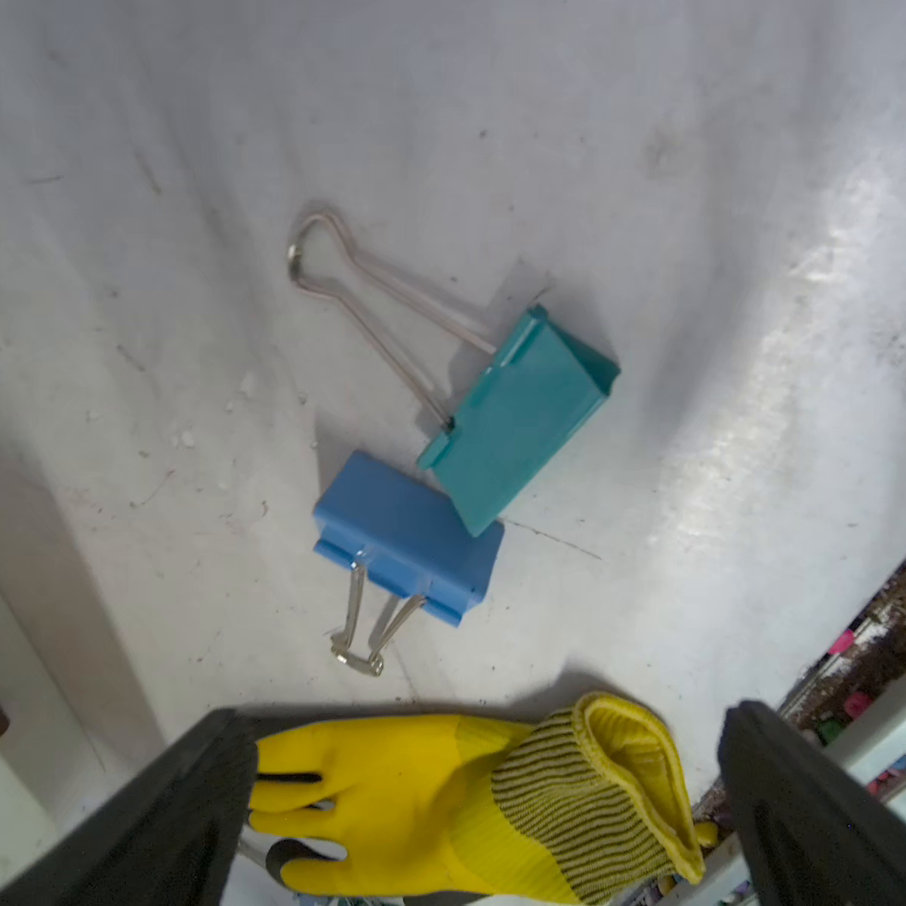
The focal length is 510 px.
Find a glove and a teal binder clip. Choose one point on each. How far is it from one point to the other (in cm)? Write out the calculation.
Glove: pixel (472, 803), depth ≈ 19.6 cm
Teal binder clip: pixel (547, 379), depth ≈ 11.3 cm
Difference across the image ≈ 14.4 cm
Depth difference = 19.6 - 11.3 = 8.3 cm
Total distance = √(difference across the image² + depth difference²) = √(14.4² + 8.3²) = 16.6 cm
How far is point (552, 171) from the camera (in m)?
0.105
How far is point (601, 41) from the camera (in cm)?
9.2
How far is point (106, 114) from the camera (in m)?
0.121
